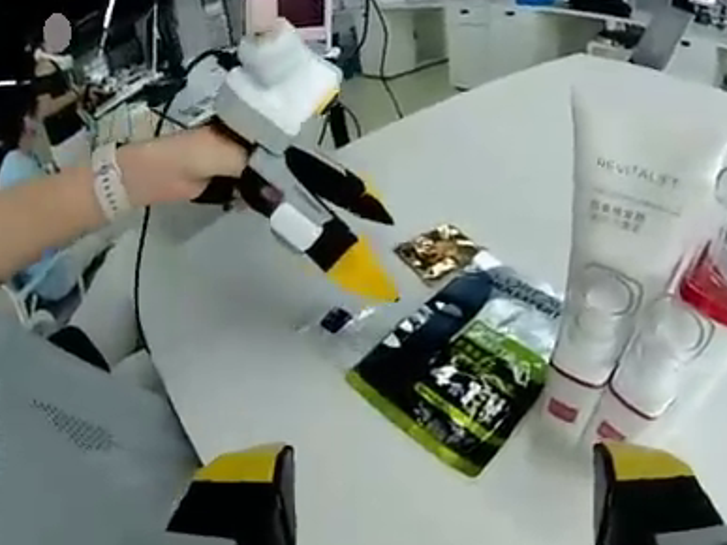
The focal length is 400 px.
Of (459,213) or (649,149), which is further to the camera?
(459,213)

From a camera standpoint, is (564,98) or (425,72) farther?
(425,72)

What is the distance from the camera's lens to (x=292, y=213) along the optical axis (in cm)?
24.3

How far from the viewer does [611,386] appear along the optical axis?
0.439ft

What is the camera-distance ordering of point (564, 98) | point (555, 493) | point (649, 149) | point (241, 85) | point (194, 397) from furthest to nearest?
point (564, 98)
point (194, 397)
point (241, 85)
point (555, 493)
point (649, 149)

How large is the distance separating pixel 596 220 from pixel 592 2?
2629mm

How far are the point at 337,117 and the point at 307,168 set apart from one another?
54.9 cm

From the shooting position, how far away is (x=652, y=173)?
0.355 ft

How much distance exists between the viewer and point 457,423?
0.736ft

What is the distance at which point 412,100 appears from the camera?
9.234 feet

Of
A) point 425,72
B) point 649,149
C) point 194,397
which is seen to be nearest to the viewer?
point 649,149

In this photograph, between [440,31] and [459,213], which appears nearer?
[459,213]

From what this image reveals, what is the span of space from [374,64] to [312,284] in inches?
140.17

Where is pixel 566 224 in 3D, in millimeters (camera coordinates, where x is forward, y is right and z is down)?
(341, 191, -47)

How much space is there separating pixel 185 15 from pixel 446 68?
11.292 ft

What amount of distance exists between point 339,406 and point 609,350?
181 millimetres

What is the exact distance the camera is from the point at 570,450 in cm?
19.1

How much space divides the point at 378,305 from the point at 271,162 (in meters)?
0.141

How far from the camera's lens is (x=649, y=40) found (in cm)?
137.9

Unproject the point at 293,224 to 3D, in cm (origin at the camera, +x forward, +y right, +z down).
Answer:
(24.3, -4.4, -2.9)

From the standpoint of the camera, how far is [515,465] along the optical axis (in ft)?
0.643

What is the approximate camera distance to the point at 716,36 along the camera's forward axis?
1.338 metres

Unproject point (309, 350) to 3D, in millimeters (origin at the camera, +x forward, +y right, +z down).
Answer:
(301, -43, 59)
